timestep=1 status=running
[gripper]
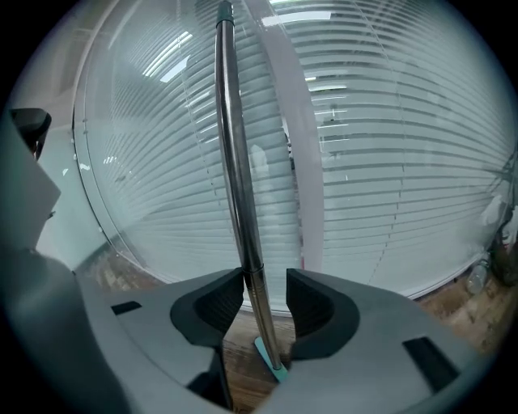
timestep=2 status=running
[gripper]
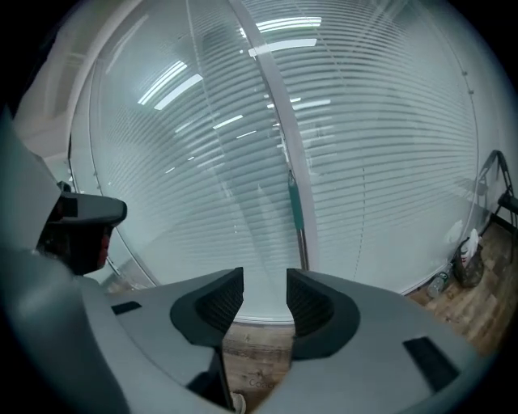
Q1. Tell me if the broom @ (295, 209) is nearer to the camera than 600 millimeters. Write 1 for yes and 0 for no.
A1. 1

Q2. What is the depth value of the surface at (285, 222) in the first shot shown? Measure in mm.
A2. 190 millimeters

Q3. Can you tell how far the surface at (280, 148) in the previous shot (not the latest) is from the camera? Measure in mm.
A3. 147 millimeters

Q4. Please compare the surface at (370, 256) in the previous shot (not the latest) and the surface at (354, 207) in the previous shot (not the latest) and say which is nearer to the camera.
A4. the surface at (354, 207) in the previous shot (not the latest)

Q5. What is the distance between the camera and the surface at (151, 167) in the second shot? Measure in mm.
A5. 311 millimeters

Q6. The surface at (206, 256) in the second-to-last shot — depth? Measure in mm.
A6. 285 millimeters

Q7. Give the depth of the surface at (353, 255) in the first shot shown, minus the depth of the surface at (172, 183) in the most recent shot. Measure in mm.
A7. -135 millimeters

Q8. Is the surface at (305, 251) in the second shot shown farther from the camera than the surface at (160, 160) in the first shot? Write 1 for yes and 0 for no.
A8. 1

